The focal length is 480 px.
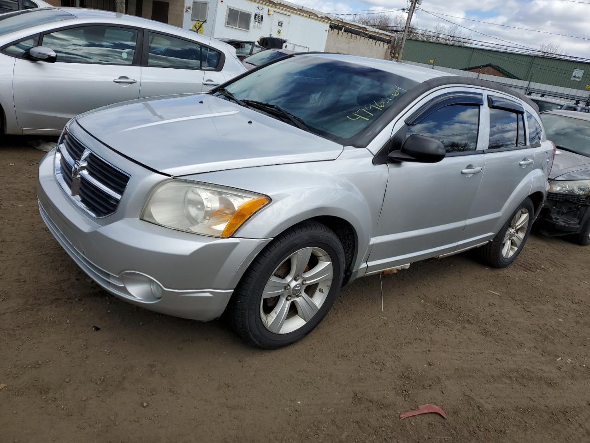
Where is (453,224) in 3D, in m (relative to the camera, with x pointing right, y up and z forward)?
(1.25, -0.02, 3.75)

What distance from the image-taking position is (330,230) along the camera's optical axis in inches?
111

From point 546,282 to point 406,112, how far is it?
2.88 metres

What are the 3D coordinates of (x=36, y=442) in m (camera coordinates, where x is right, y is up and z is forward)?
(-1.10, -0.94, 2.03)

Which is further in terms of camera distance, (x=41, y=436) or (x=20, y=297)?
(x=20, y=297)

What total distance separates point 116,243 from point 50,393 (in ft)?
2.56

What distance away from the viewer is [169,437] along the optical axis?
2.19m

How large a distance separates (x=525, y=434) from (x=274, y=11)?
2567 cm

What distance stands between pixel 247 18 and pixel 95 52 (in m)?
20.1

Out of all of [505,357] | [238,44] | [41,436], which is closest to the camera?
[41,436]

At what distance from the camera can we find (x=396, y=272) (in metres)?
4.19

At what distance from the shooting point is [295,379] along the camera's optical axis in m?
2.71

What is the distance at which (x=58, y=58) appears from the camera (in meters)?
5.12

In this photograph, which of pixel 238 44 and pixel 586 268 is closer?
pixel 586 268

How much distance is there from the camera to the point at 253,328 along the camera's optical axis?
8.73ft

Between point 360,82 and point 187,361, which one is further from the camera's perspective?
point 360,82

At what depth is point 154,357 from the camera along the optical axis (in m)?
2.66

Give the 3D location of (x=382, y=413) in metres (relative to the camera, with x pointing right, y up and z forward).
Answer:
(0.48, -1.05, 2.61)

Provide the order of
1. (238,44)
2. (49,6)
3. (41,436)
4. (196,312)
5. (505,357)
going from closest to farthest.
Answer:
(41,436) < (196,312) < (505,357) < (49,6) < (238,44)

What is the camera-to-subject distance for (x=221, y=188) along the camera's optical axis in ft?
7.76

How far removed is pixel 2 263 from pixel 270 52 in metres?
8.74

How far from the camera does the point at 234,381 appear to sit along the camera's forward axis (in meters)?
2.61

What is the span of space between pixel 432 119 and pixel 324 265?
1.35 metres
